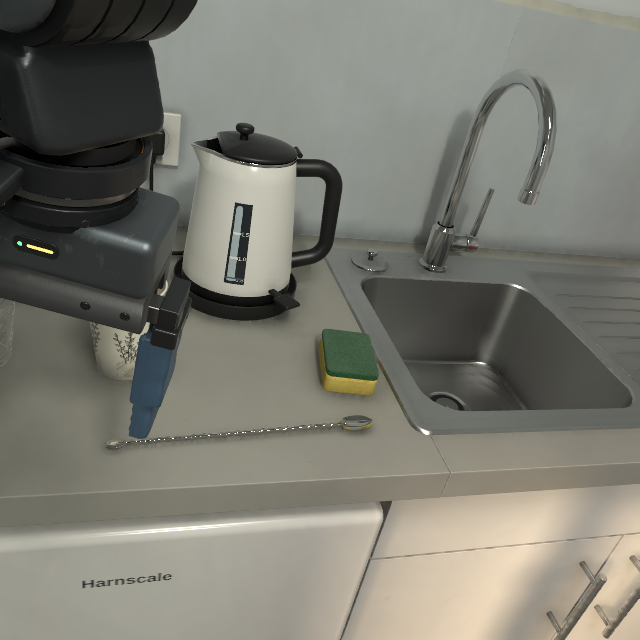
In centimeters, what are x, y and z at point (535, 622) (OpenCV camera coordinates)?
(34.8, 48.8, 96.2)

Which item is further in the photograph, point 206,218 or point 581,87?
point 581,87

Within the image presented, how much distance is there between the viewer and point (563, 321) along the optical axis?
1.000m

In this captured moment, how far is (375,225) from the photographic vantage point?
1.132m

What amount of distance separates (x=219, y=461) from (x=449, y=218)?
2.059 ft

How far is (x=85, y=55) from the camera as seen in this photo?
0.702ft

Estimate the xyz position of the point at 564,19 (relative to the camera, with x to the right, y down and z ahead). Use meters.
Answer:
(0.410, -0.503, 0.999)

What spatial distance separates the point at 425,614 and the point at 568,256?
78.9cm

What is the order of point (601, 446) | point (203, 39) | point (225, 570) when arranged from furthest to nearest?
point (203, 39)
point (601, 446)
point (225, 570)

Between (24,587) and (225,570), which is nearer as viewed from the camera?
(24,587)

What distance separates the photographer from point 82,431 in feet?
1.958

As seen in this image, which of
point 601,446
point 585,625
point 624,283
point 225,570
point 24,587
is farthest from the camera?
point 624,283

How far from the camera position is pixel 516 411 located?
0.759 metres

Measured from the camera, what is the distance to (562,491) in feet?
2.525

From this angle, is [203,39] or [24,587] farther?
[203,39]

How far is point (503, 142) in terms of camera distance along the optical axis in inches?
43.26

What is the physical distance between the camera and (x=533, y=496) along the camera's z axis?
0.760 metres

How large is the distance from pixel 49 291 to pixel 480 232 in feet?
3.431

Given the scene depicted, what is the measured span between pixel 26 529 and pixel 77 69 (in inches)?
19.47

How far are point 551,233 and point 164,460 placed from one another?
3.170 feet

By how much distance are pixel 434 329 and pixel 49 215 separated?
0.927m

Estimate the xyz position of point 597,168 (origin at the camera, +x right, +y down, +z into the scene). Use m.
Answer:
(0.548, -0.299, 1.179)

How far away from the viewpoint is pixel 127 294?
0.261 meters
